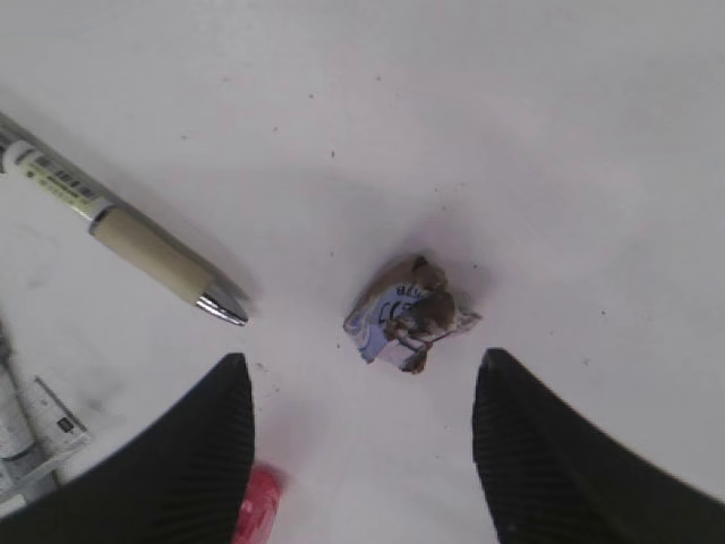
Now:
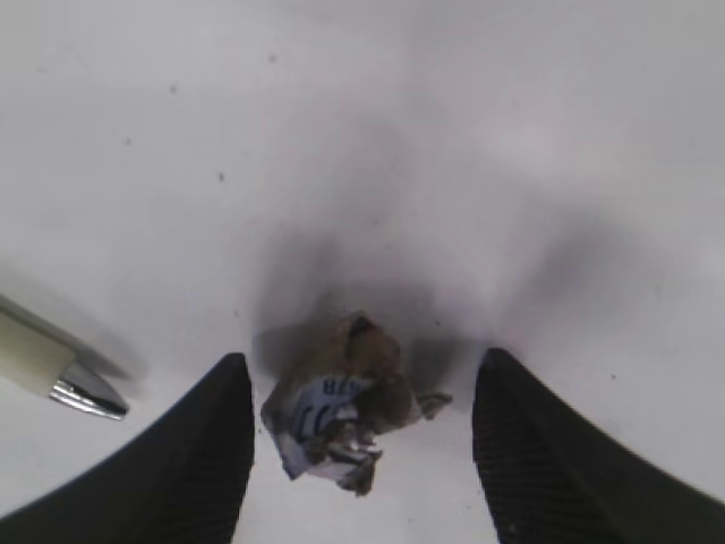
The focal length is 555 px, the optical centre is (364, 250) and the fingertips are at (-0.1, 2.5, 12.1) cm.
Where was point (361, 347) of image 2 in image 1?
[422, 271]
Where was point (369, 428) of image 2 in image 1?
[425, 329]
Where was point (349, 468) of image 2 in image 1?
[409, 354]
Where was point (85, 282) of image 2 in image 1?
[229, 224]
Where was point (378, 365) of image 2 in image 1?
[433, 284]
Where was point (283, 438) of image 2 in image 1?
[364, 330]
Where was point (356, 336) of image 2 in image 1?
[418, 266]
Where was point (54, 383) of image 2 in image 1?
[200, 295]
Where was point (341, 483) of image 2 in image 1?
[401, 367]
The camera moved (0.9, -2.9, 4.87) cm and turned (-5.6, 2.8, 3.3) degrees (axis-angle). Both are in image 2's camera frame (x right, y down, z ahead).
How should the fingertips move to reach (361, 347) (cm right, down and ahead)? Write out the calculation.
In image 1: (422, 271)
Lens distortion: small
With the camera's turn undone = (422, 271) rotated by (5.6, -2.8, -3.3) degrees = (394, 214)
Parallax in y = 214 - 347 = -133 px
Pixels from centre = 214 - 250 = -36 px
Depth = (focal length × move down - pixels from centre × move ahead) / parallax = (555 × (-2.9) - (-36) × 4.87) / (-133) = (-1609.5 - (-175.32)) / (-133) = -1434.18 / (-133) = 10.8 cm
Right of the camera = (x - centre x) × depth / focal length = (361 - 364) × 10.8 / 555 = -0.1 cm
Down from the camera = (y - centre y) × depth / focal length = (347 - 250) × 10.8 / 555 = 1.9 cm
From the fingertips = (right, down, depth) - fingertips = (-0.1, 1.9, 10.8) - (-0.1, 2.5, 12.1) = (0.0, -0.6, -1.3) cm
Between the fingers? maybe
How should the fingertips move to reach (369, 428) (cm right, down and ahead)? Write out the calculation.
In image 1: (425, 329)
Lens distortion: small
With the camera's turn undone = (425, 329) rotated by (5.6, -2.8, -3.3) degrees = (400, 271)
Parallax in y = 271 - 428 = -157 px
Pixels from centre = 271 - 250 = 21 px
Depth = (focal length × move down - pixels from centre × move ahead) / parallax = (555 × (-2.9) - 21 × 4.87) / (-157) = (-1609.5 - 102.27) / (-157) = -1711.77 / (-157) = 10.9 cm
Right of the camera = (x - centre x) × depth / focal length = (369 - 364) × 10.9 / 555 = 0.1 cm
Down from the camera = (y - centre y) × depth / focal length = (428 - 250) × 10.9 / 555 = 3.5 cm
From the fingertips = (right, down, depth) - fingertips = (0.1, 3.5, 10.9) - (-0.1, 2.5, 12.1) = (0.2, 1.0, -1.2) cm
Between the fingers? yes
